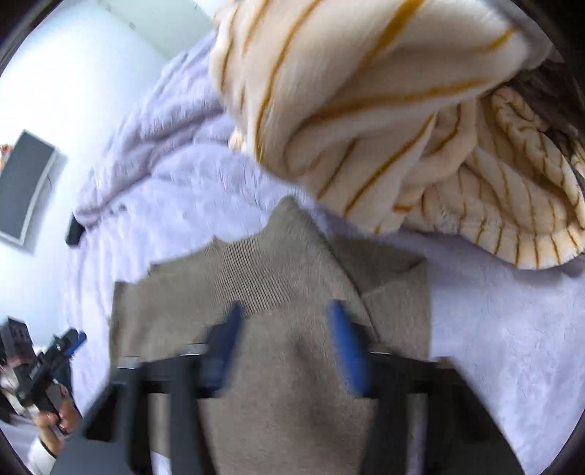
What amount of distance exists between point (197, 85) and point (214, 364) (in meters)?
0.496

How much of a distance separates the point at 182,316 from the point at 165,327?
0.031 m

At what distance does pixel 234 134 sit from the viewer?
0.296 meters

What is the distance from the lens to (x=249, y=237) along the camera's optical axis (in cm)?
22.9

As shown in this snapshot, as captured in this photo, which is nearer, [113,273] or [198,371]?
[198,371]

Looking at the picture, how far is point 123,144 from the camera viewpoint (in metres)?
0.361

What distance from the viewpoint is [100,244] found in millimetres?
420

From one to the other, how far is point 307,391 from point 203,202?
0.849 ft

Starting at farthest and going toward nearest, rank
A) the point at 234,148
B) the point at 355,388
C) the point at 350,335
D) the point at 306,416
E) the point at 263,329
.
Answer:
1. the point at 234,148
2. the point at 263,329
3. the point at 306,416
4. the point at 350,335
5. the point at 355,388

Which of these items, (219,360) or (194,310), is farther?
(194,310)

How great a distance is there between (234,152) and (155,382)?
0.937 ft

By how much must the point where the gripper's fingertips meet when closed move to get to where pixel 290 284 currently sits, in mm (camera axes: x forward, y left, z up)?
(63, -1, 6)

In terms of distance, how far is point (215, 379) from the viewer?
0.065 metres

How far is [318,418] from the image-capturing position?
0.455ft

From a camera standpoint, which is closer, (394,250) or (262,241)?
(394,250)

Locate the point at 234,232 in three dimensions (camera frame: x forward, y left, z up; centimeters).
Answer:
(25.0, 6.0, 1.8)

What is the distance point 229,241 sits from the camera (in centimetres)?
24.9

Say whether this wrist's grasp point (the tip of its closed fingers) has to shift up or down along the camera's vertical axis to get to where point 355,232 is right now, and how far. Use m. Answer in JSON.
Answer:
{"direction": "up", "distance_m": 0.050}

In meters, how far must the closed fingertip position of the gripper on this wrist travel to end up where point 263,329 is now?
0.068

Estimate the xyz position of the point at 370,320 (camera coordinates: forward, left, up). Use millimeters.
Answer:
(156, -62, -54)

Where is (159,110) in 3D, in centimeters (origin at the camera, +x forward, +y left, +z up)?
(34.8, 26.6, 28.5)

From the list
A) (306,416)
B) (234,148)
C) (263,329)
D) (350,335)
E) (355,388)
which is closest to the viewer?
(355,388)

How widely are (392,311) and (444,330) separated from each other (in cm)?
4.8

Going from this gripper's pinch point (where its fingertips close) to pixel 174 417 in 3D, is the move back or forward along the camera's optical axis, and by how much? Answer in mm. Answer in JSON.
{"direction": "back", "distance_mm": 84}

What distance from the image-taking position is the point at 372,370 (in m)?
0.067

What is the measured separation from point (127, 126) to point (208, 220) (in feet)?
1.215

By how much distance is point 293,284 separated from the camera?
191 mm
